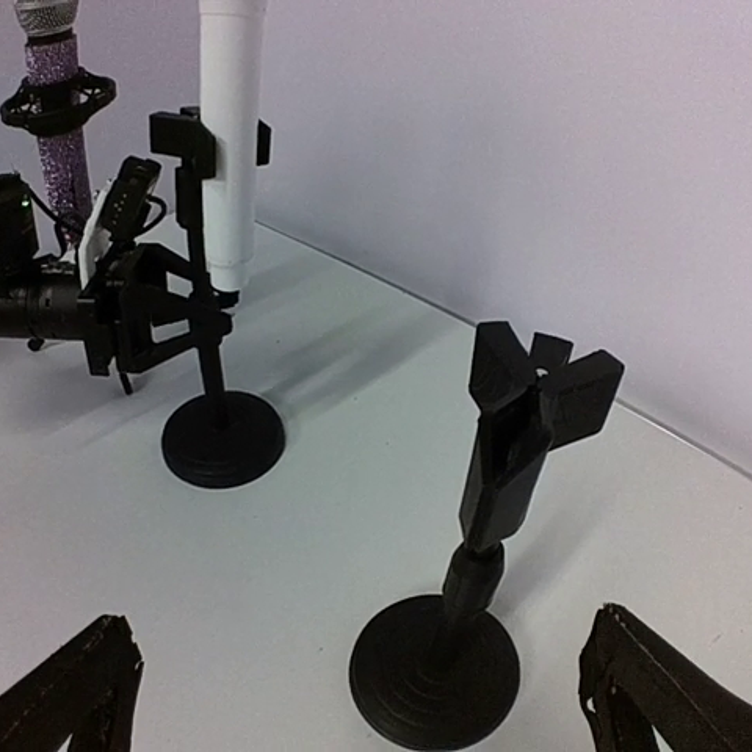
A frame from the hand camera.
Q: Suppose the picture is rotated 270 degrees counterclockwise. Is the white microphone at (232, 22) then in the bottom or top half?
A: top
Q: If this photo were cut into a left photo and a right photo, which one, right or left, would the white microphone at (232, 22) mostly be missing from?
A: right
